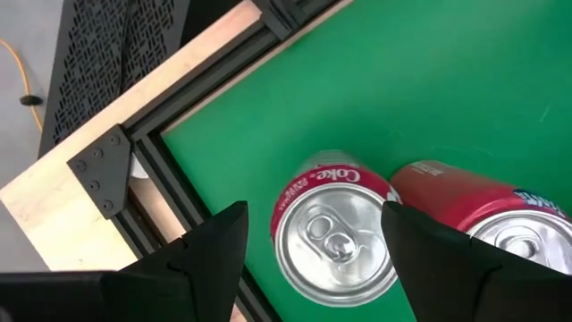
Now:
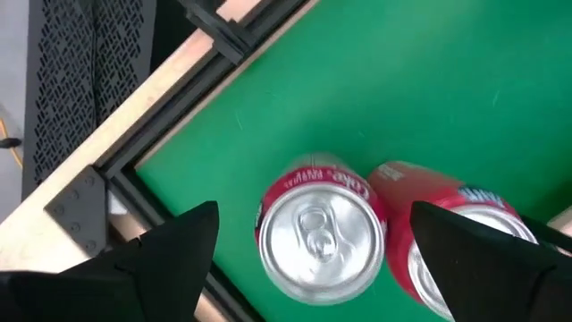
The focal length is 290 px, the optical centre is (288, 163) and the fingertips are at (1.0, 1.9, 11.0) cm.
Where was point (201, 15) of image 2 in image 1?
out of view
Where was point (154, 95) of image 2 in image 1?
[190, 62]
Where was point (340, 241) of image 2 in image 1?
[361, 241]
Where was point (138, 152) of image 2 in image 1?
[167, 118]
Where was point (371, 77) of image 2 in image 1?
[416, 72]
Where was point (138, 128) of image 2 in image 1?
[171, 94]
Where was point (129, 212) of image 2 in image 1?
[150, 177]
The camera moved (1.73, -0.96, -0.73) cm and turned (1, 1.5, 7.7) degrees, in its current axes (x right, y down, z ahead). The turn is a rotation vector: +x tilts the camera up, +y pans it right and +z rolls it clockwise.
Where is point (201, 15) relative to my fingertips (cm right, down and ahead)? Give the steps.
Same point in image 1: out of view, so can't triangulate
Estimated depth: about 20.5 cm
Right of the camera = (x - centre x) * depth / focal length = (201 - 288) * 20.5 / 290 = -6.2 cm
Down from the camera = (y - centre y) * depth / focal length = (15 - 163) * 20.5 / 290 = -10.5 cm
Offset = (right, down, depth) - fingertips = (-6.2, -10.5, 20.5) - (1.0, 1.9, 11.0) = (-7.2, -12.4, 9.5) cm
If I closed now, would that point be between the fingertips? no
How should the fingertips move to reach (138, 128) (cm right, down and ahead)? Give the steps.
Same point in image 1: (171, 94)
Lens distortion: small
Without the rotation = (171, 94) rotated by (-1, -1.5, -7.7) degrees = (155, 115)
Disparity in x = 155 - 138 = 17 px
Pixels from centre = 155 - 288 = -133 px
Depth = (focal length * move right - pixels from centre * move ahead) / disparity = (290 * 1.73 - (-133) * (-0.73)) / 17 = (501.7 - 97.09) / 17 = 404.61 / 17 = 23.8 cm
Right of the camera = (x - centre x) * depth / focal length = (138 - 288) * 23.8 / 290 = -12.3 cm
Down from the camera = (y - centre y) * depth / focal length = (128 - 163) * 23.8 / 290 = -2.9 cm
Offset = (right, down, depth) - fingertips = (-12.3, -2.9, 23.8) - (1.0, 1.9, 11.0) = (-13.3, -4.8, 12.8) cm
If I closed now, would that point be between the fingertips? no
